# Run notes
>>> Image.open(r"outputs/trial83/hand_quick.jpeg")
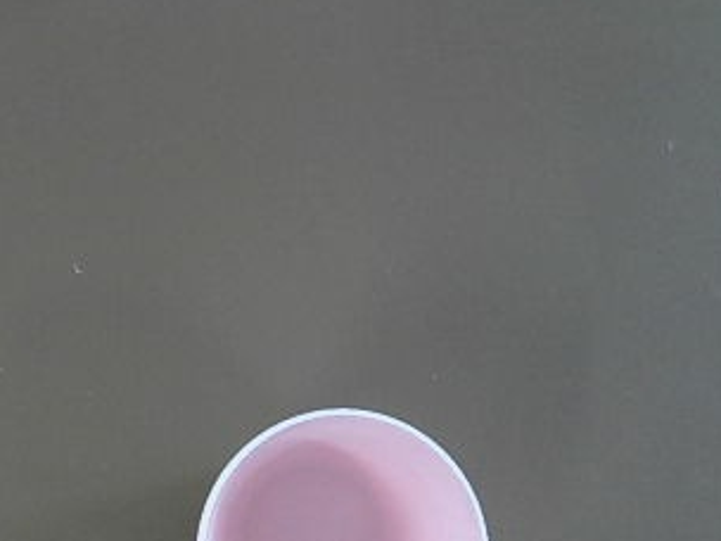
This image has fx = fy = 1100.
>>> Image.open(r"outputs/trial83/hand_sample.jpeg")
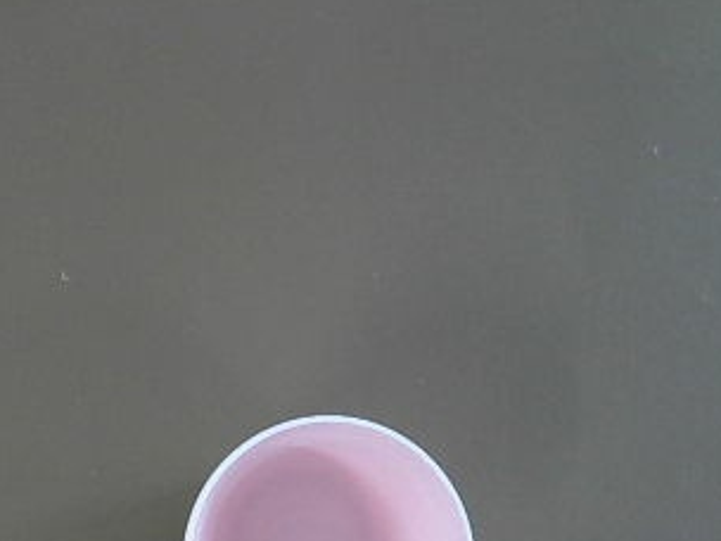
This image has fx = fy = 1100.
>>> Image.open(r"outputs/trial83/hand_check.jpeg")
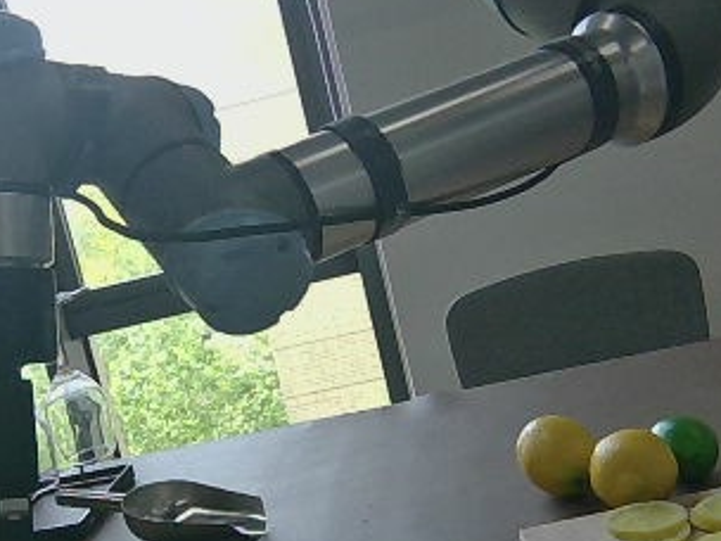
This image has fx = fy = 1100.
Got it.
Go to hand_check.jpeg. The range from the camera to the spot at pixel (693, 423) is 0.947 m.
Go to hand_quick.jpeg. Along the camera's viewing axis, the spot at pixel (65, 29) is 0.373 m out.
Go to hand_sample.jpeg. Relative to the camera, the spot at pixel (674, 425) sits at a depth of 0.386 m.
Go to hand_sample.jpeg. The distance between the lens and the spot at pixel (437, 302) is 0.380 m.
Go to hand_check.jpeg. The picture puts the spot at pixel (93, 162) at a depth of 0.708 m.
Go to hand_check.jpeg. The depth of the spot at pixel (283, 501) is 1.127 m.
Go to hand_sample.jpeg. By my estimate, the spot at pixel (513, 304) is 0.384 m from the camera.
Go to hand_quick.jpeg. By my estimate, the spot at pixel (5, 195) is 0.361 m from the camera.
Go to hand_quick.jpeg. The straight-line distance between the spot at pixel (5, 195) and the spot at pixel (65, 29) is 0.060 m.
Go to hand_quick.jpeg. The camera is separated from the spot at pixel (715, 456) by 0.385 m.
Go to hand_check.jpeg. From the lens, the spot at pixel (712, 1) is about 0.812 m away.
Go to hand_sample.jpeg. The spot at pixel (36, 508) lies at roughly 0.347 m from the camera.
